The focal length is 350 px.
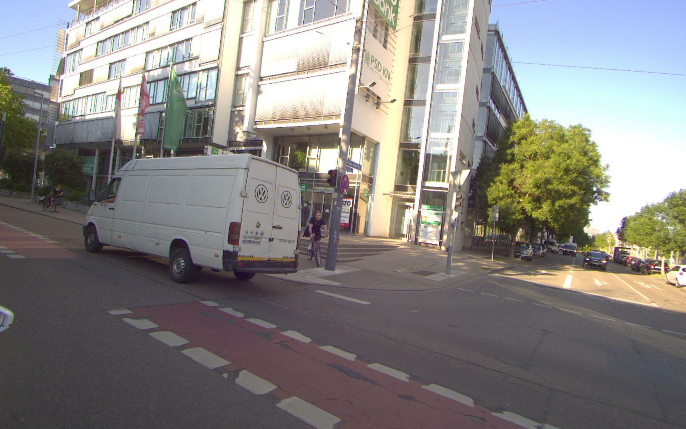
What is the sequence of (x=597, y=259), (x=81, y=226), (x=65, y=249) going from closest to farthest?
(x=65, y=249) → (x=81, y=226) → (x=597, y=259)

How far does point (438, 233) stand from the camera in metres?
22.7

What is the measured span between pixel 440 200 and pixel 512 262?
6937 mm

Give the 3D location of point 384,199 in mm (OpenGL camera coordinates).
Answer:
(2902, 1760, -25870)

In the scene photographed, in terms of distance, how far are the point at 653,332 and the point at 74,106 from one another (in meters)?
59.7

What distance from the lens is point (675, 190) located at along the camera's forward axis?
2309 centimetres

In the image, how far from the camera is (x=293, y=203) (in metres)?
7.04

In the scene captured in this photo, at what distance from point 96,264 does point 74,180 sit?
1079 inches

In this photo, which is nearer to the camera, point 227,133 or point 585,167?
point 585,167

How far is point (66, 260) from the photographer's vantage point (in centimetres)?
764

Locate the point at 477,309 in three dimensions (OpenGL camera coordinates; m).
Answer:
(3.17, -1.94, -8.39)

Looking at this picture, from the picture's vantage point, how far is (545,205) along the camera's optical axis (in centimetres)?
2454

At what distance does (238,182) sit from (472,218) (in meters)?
30.9

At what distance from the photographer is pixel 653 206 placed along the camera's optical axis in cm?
3376

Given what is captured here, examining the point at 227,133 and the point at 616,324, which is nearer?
the point at 616,324

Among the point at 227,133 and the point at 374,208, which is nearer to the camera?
the point at 374,208

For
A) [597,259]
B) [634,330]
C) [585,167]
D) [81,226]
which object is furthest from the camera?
[597,259]

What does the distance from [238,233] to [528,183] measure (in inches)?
983

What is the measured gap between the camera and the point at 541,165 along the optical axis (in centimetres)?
2394

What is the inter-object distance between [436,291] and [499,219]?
1724 centimetres

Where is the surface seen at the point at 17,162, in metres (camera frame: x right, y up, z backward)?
(-31.31, 5.72, -33.73)

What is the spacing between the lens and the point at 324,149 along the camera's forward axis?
1005 inches

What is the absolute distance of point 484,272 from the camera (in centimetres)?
1598
